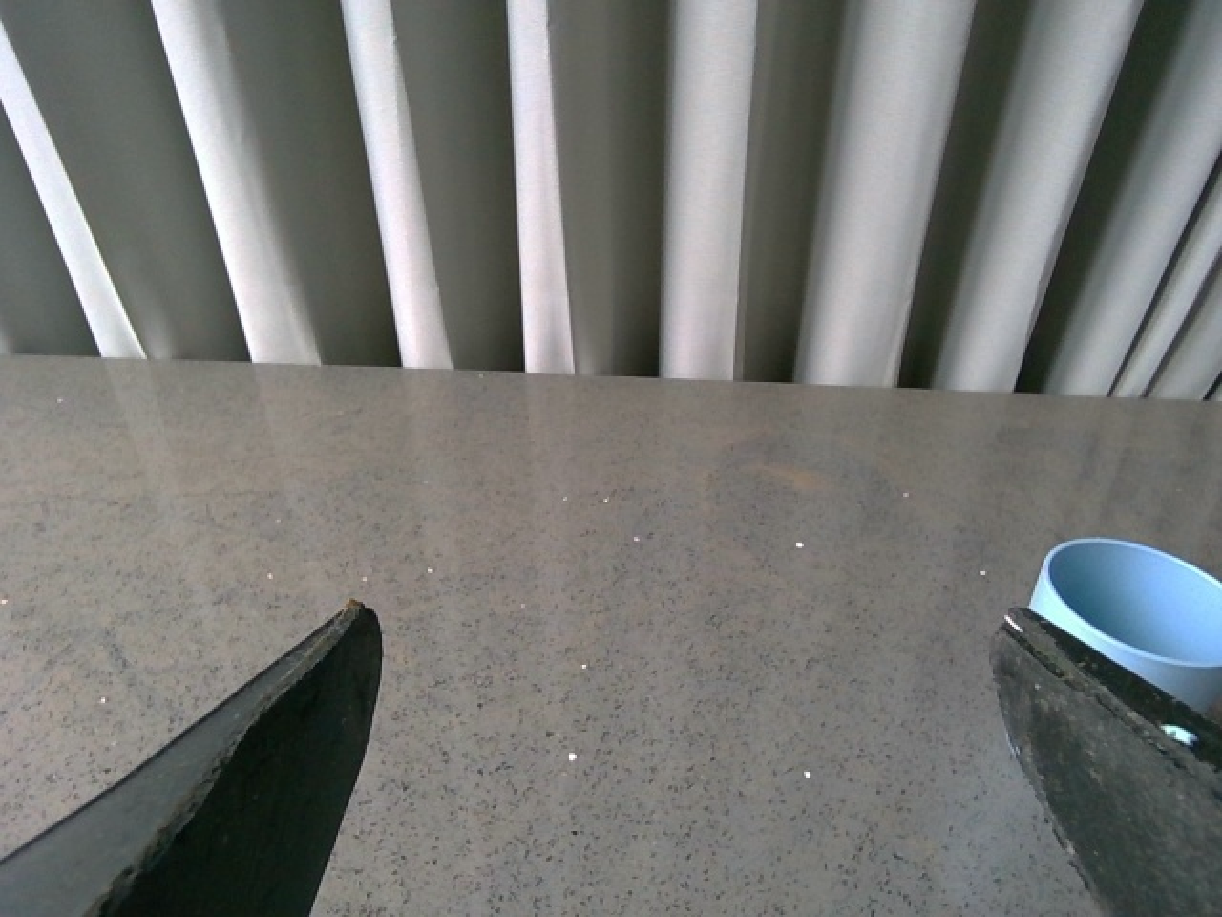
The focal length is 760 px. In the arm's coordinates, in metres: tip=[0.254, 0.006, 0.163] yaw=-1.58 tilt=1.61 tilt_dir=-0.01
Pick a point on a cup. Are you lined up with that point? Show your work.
Cup: pixel (1131, 600)
Spot straight below the gripper: below the picture
Error right in the picture ≈ 0.232 m
Error up in the picture ≈ 0.196 m
Picture right, in the arm's axes = (cos(yaw), sin(yaw)) = (cos(-1.58), sin(-1.58)) = (-0.009, -1.000)
Picture up, in the arm's axes = (-sin(yaw), cos(yaw)) = (1.000, -0.009)
Move = error right * picture right + error up * picture up = 0.232 * (-0.009, -1.000) + 0.196 * (1.000, -0.009) = (0.194, -0.234) m
Goal = tip + move = (0.254, 0.006) + (0.194, -0.234) = (0.448, -0.228) m
Length of the move = sqrt(0.194^2 + (-0.234)^2) = 0.304 m
Lined up (within 0.02 m)? 0.304 >= 0.02, so no
